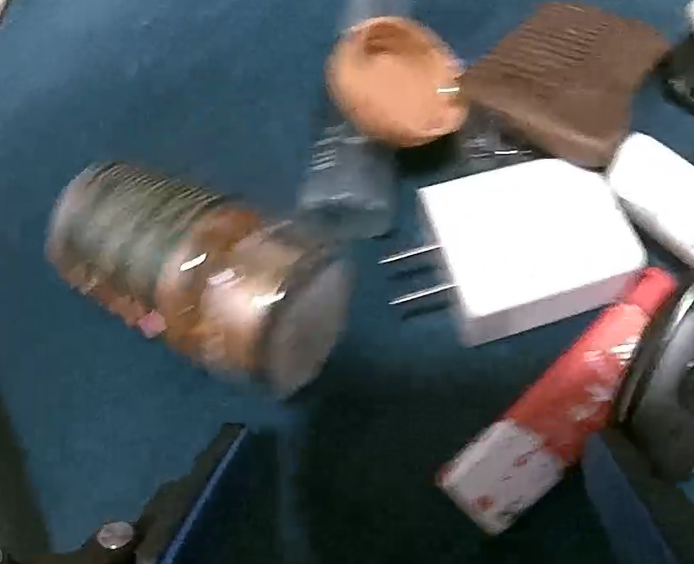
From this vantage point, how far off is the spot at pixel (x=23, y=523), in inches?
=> 5.8 in.
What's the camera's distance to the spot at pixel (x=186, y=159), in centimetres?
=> 18.0 cm.
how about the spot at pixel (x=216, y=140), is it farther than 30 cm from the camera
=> No.
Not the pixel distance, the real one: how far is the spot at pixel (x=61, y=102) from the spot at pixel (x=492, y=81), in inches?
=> 8.3 in.
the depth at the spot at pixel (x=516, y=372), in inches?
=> 5.1 in.
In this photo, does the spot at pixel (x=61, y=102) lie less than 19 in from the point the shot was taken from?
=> Yes.
